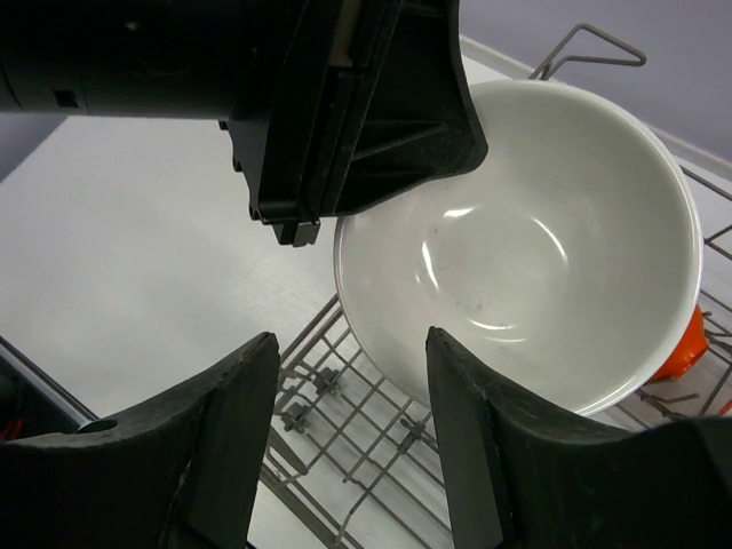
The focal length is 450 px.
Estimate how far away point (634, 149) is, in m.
0.148
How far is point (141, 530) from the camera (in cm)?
6.3
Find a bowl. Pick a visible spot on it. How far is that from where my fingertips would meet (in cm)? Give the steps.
Where the fingertips would meet: at (352, 336), depth ≈ 14.9 cm
Bowl: at (555, 256), depth ≈ 18.4 cm
Ahead = object depth - fingertip depth = 18.4 - 14.9 = 3.5 cm
Right of the fingertips ≈ 8.2 cm
Down from the fingertips ≈ -2.8 cm
Straight-line distance = sqrt(ahead^2 + right^2 + down^2) = sqrt(3.5^2 + 8.2^2 + (-2.8)^2) = 9.3 cm
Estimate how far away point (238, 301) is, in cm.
56.5
